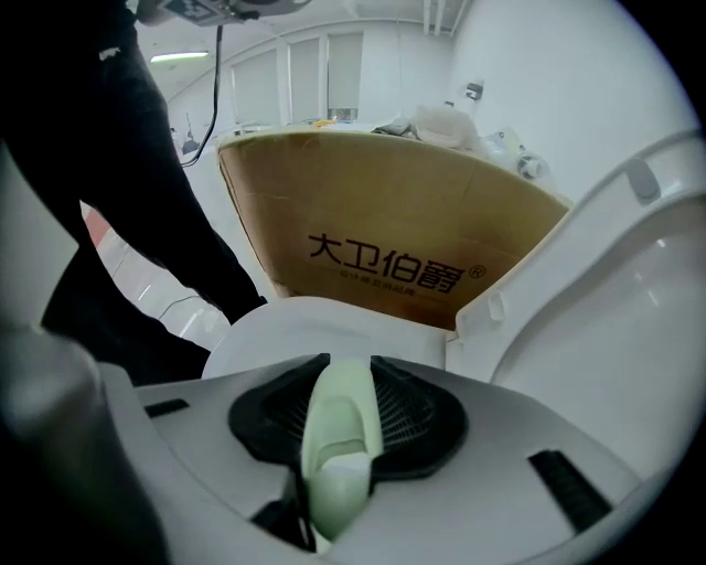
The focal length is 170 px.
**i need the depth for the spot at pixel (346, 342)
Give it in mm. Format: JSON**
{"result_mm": 291}

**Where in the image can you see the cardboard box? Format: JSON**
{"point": [386, 221]}

